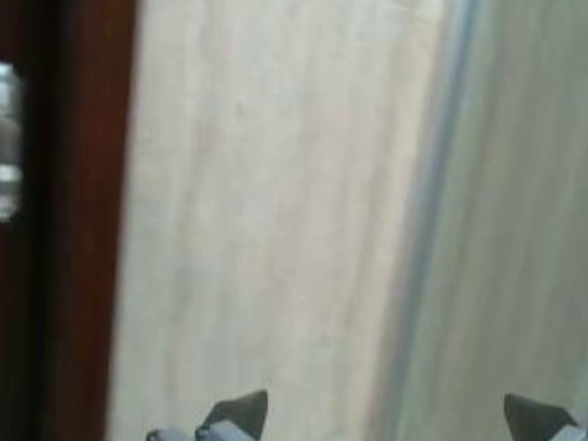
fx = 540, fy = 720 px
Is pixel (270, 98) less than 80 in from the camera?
yes
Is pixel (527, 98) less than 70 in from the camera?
yes
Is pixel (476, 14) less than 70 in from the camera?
yes
